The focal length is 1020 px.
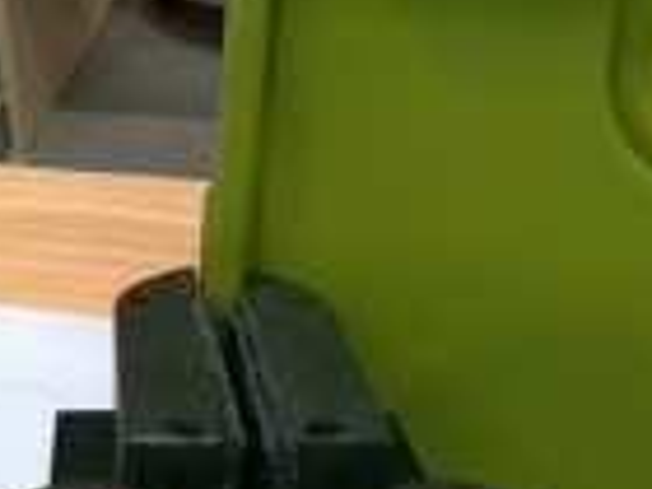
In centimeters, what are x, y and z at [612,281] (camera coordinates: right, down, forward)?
(2.9, 0.4, 11.4)

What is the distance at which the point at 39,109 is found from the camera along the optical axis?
1537 mm

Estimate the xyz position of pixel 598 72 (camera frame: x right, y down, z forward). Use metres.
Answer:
(0.026, -0.017, 0.107)

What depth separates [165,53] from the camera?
177.5 centimetres

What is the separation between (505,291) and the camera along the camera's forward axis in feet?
0.38

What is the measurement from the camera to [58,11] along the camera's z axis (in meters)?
1.57

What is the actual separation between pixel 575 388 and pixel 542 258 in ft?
0.05

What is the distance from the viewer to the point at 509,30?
106 millimetres

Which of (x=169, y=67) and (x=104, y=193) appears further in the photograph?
(x=169, y=67)

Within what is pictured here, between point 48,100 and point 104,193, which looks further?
point 48,100

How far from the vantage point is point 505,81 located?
0.11 meters

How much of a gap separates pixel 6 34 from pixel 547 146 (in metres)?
1.38

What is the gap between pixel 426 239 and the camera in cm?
11.1

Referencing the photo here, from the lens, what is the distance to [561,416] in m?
0.12

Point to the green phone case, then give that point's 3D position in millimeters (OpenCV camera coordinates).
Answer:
(635, 319), at (32, 8, 116)

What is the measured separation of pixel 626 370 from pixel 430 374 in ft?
0.07

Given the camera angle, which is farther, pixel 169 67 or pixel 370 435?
pixel 169 67

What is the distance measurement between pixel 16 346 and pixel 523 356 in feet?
0.51
